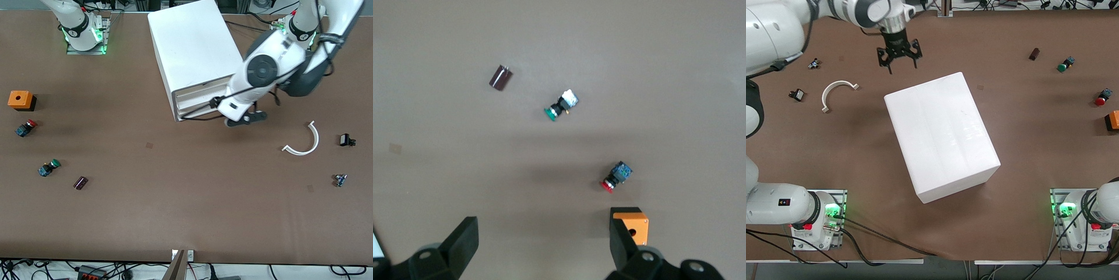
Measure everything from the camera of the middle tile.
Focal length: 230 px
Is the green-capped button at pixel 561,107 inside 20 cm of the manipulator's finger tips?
No.
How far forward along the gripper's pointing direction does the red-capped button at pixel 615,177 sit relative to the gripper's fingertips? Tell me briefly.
Still 38.0 cm.
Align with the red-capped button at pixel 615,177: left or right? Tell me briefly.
The red-capped button at pixel 615,177? right.
